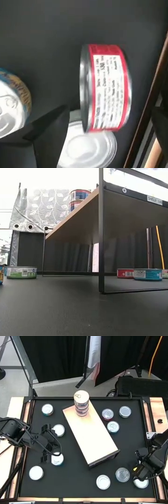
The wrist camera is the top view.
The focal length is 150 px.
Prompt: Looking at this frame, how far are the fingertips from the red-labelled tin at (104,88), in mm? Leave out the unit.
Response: 17

